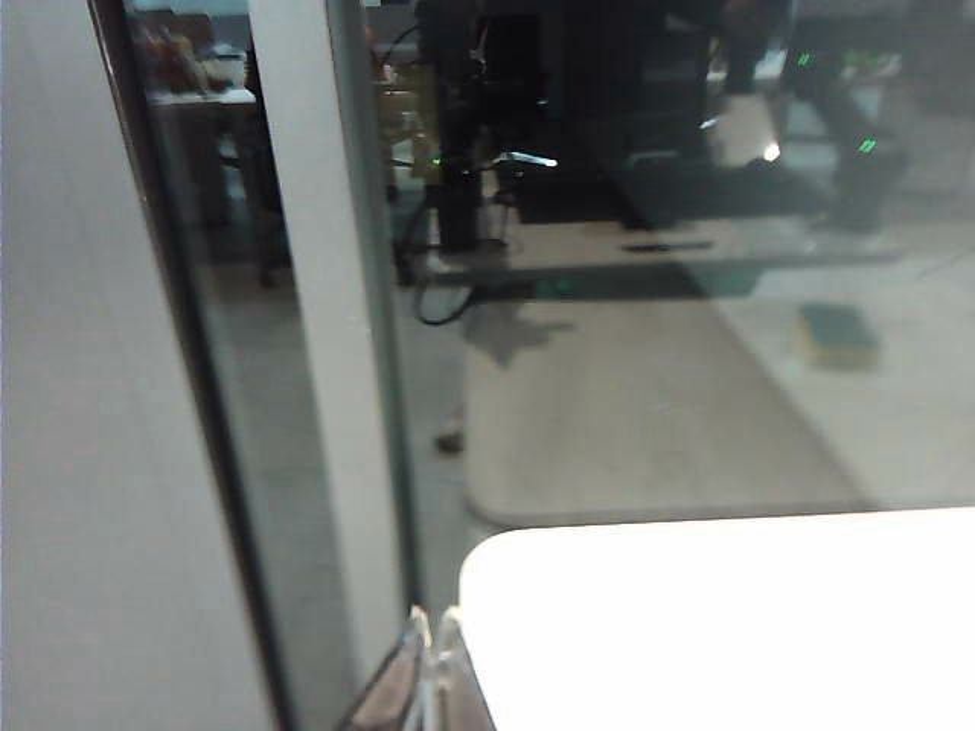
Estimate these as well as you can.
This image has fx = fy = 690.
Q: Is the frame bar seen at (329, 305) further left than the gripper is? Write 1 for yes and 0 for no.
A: 1
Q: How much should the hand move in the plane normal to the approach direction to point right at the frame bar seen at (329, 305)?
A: 0.086 m left, 0.072 m down
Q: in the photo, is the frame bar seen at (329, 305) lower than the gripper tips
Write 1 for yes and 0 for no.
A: 0
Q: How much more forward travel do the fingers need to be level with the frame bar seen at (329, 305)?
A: 0.277 m
